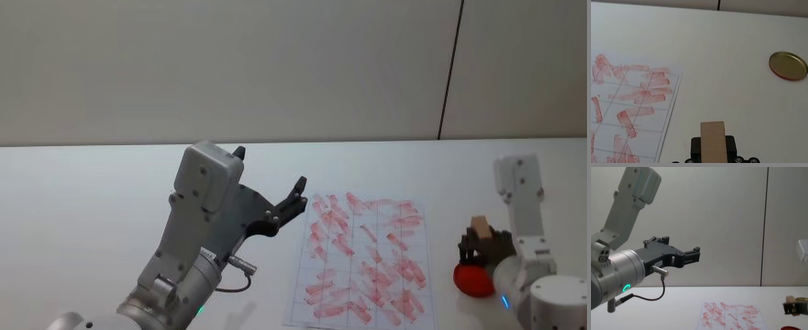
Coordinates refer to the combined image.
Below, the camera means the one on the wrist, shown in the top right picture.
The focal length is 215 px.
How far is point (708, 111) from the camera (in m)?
0.286
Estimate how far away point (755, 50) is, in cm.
37.7
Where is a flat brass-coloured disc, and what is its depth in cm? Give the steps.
Position in the image: (788, 65)
Edges: (770, 57), (806, 75)
Apparent size = √((806 - 770)² + (75 - 57)²) = 40 px
True size ≈ 6.5 cm
Distance from the camera = focal length · true size / apparent size = 215 · 6.5 / 40 = 34.9 cm
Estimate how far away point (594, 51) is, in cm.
33.8
